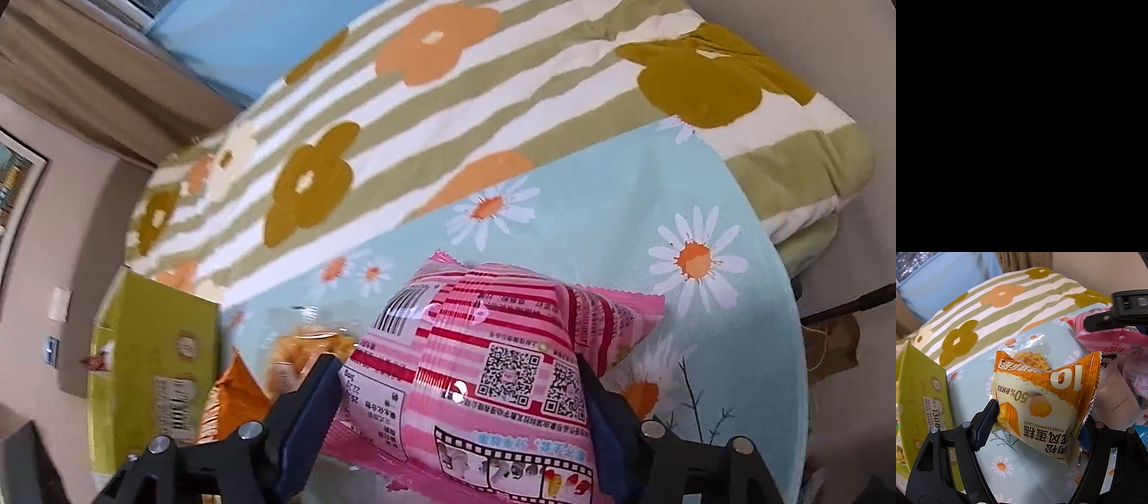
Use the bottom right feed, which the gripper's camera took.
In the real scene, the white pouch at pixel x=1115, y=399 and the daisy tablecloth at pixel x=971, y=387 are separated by 24.9 centimetres, point to point.
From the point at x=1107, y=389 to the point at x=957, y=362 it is 56.4 centimetres.
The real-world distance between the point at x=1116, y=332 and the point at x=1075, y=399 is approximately 11.6 centimetres.
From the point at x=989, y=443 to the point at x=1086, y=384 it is 18.3 centimetres.
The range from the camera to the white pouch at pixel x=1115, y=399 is 12.7 centimetres.
